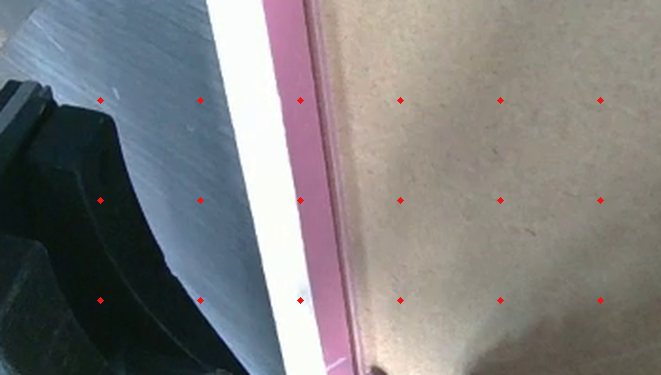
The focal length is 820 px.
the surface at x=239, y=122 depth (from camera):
139 mm.
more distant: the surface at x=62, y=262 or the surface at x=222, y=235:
The surface at x=222, y=235.
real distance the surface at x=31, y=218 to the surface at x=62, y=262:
12 mm.
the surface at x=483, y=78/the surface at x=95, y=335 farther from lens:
The surface at x=95, y=335.
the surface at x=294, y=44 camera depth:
126 mm.
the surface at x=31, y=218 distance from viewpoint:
170 mm.
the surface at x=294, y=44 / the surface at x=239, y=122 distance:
20 mm.
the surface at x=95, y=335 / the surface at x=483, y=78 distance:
114 mm.
